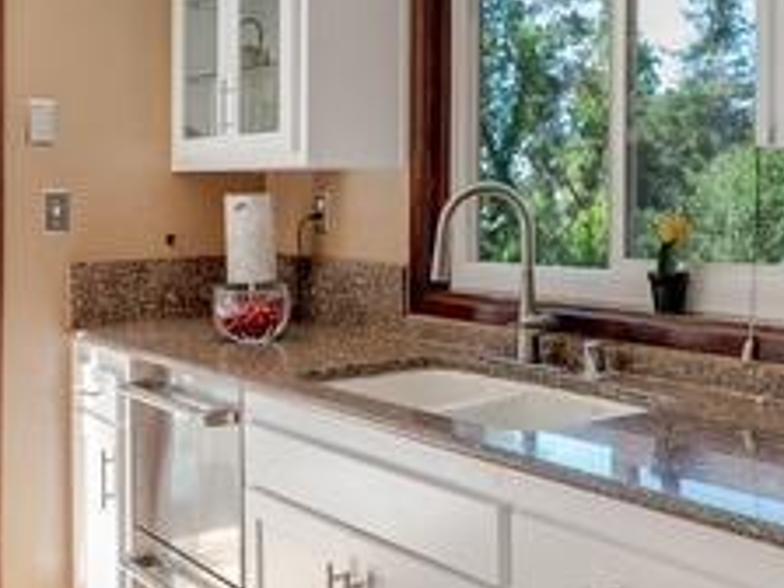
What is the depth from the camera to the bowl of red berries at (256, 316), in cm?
288.5
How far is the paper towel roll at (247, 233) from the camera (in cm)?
304.3
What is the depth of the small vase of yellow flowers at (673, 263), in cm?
232.2
